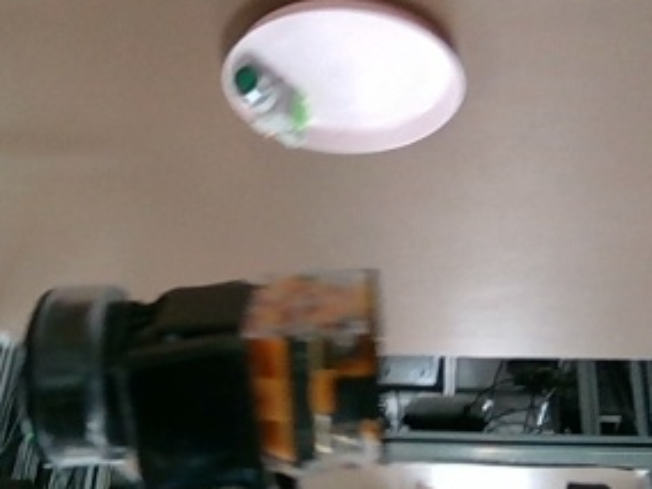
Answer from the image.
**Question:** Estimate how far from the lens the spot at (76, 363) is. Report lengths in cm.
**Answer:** 28 centimetres

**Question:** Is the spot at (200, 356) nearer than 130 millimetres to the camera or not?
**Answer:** no

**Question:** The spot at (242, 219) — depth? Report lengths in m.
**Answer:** 0.92 metres

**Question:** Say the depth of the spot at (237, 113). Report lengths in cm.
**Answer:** 75 centimetres

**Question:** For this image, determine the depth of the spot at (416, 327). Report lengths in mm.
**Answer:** 1161 millimetres

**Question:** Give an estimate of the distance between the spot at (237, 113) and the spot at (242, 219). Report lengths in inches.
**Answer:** 7 inches

